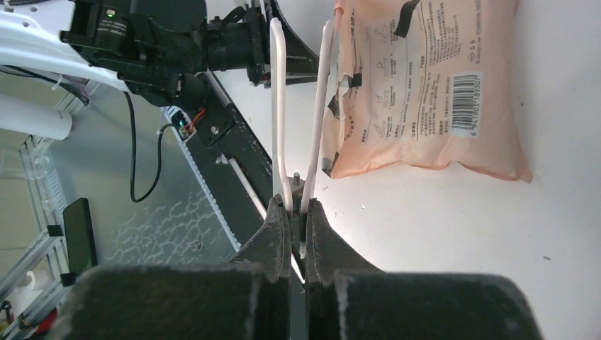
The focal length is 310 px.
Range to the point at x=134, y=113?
64.3 centimeters

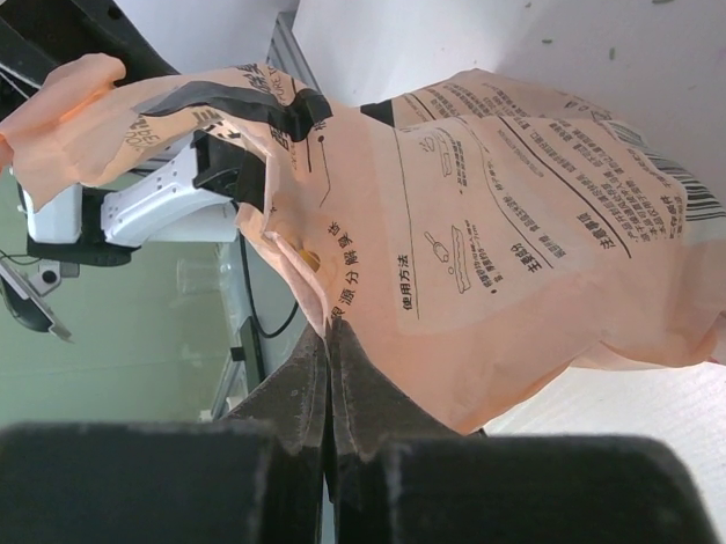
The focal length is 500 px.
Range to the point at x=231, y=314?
100.6 centimeters

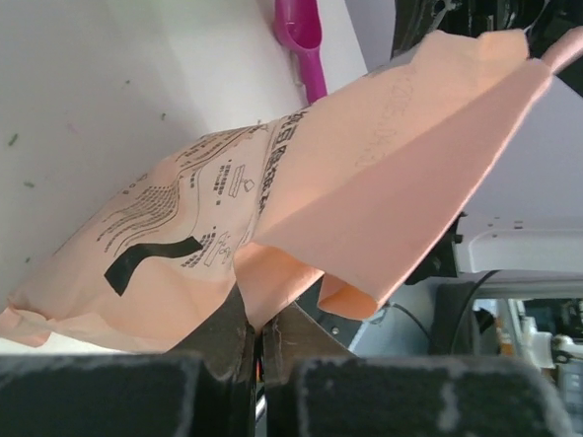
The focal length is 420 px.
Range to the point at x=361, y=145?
12.4 centimeters

